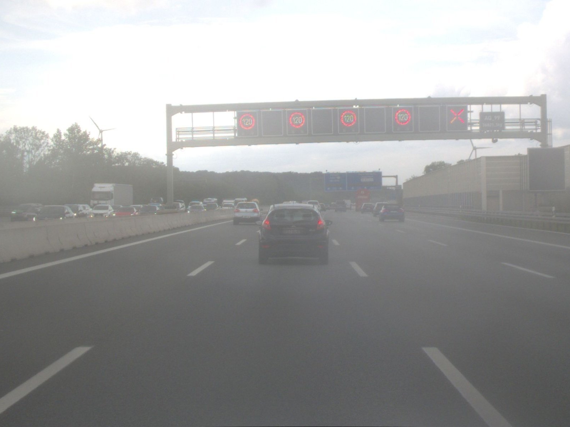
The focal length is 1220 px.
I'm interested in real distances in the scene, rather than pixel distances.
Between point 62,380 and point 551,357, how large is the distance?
4.78 meters

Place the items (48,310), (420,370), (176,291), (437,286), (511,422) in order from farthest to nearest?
(437,286), (176,291), (48,310), (420,370), (511,422)

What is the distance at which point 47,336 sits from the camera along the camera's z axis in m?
13.6

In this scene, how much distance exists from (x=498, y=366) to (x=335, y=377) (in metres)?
1.76

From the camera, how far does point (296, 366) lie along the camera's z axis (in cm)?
1121

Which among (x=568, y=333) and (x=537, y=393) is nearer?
(x=537, y=393)

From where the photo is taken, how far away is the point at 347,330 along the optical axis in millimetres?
14390

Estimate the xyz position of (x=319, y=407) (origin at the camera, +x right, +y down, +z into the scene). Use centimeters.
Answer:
(25, 142, 898)

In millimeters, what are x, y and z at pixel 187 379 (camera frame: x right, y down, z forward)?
(-850, 1432, 10621)

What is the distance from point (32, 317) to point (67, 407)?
6987 mm

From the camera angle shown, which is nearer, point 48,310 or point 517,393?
point 517,393

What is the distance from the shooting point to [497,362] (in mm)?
11675

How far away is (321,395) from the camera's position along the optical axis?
9.62m

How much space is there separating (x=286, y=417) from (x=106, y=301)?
32.3 ft

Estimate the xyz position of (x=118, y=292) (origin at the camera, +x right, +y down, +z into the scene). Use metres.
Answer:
(-2.73, 1.30, 20.15)

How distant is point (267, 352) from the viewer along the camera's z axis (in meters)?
12.3

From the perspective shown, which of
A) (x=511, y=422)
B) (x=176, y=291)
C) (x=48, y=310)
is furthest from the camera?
(x=176, y=291)

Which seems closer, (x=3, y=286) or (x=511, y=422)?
(x=511, y=422)

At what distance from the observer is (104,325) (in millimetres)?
14947

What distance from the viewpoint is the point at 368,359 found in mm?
11816

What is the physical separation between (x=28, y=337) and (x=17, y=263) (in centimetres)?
1599

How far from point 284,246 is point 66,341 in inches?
554

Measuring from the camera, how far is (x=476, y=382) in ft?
33.9
